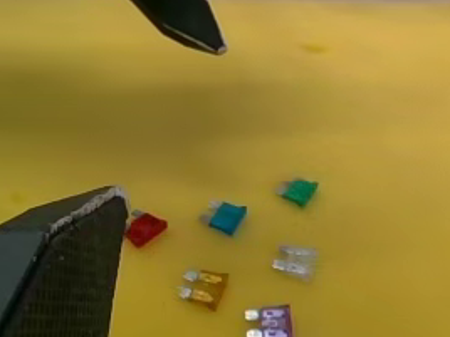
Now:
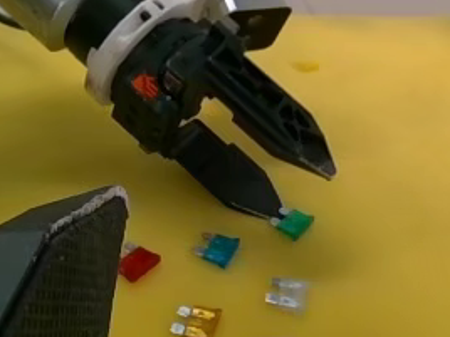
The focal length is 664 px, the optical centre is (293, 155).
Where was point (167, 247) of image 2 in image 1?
[173, 213]
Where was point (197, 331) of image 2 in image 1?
[204, 294]
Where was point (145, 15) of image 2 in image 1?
moved
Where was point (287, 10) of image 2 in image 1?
moved
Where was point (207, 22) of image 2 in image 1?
moved
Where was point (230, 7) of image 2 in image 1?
moved
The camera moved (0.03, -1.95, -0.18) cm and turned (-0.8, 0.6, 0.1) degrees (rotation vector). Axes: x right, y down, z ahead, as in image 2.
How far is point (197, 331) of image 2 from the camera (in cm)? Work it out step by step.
Same point in image 1: (204, 294)
Lens distortion: small
Corrected for the turn = (204, 294) rotated by (0.8, -0.6, -0.1) degrees = (197, 285)
Disparity in y = 285 - 331 = -46 px
Pixels from centre = 285 - 155 = 130 px
Depth = (focal length * move down - pixels from centre * move ahead) / disparity = (664 * (-1.95) - 130 * (-0.18)) / (-46) = (-1294.8 - (-23.4)) / (-46) = -1271.4 / (-46) = 27.6 cm
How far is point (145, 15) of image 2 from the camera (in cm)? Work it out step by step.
Same point in image 1: it moved, so can't triangulate
Depth ≈ 29.6 cm
